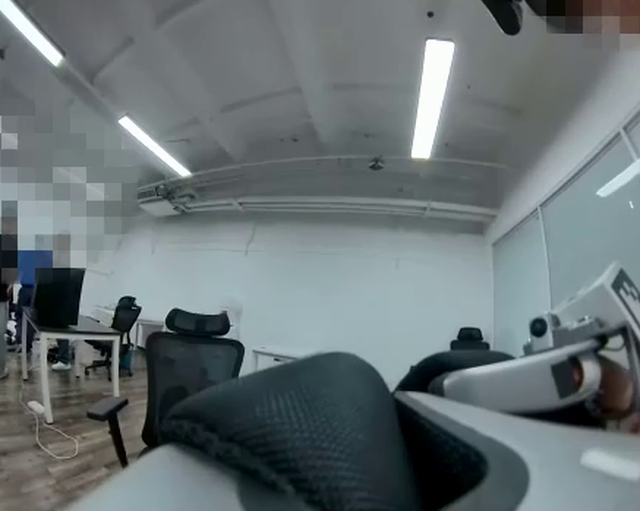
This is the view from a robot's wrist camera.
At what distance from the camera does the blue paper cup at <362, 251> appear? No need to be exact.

I'd need a view that shows the blue paper cup, and this one doesn't.

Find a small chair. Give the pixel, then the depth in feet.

<189, 368>, 4 feet

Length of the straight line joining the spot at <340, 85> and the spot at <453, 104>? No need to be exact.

4 feet

